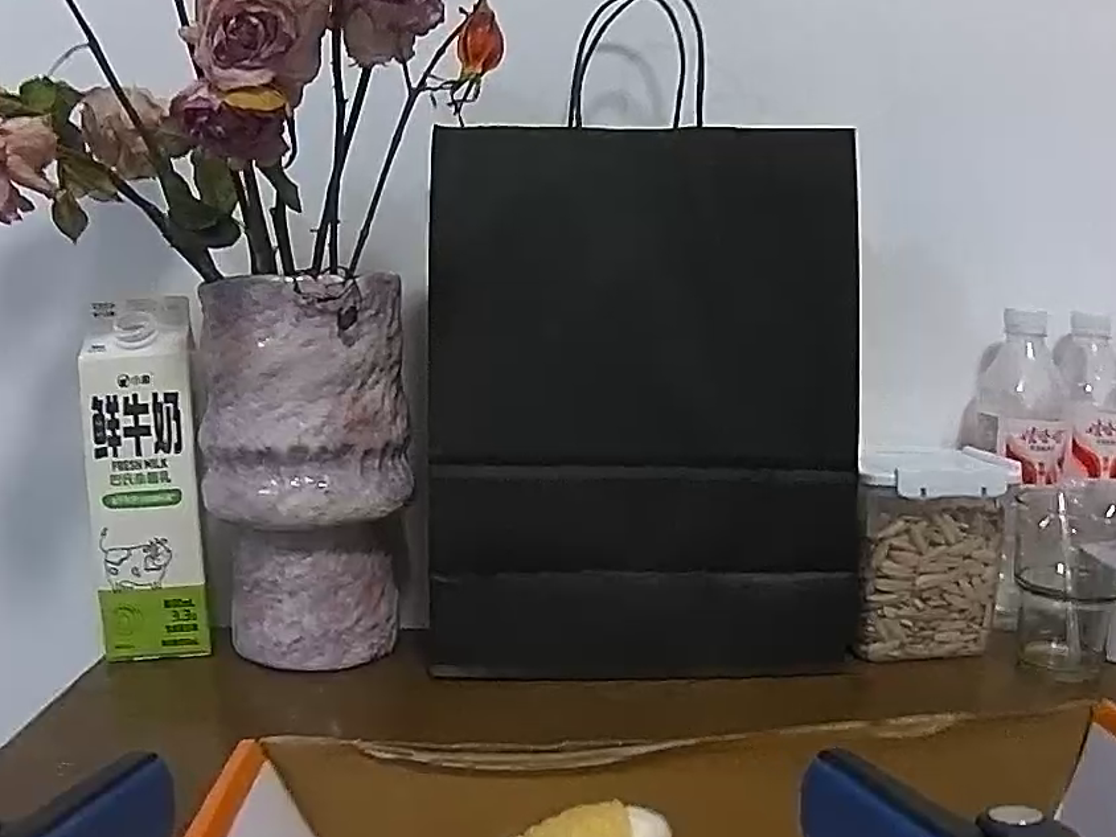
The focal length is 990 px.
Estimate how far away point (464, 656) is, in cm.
58.7
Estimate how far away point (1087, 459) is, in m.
0.61
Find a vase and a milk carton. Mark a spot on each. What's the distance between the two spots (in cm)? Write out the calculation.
Vase: at (302, 438), depth ≈ 55.9 cm
Milk carton: at (134, 360), depth ≈ 58.5 cm
Difference across the image ≈ 12.6 cm
Depth difference = 58.5 − 55.9 = 2.6 cm
Total distance = √(difference across the image² + depth difference²) = √(12.6² + 2.6²) = 12.9 cm
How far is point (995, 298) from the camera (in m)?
0.64
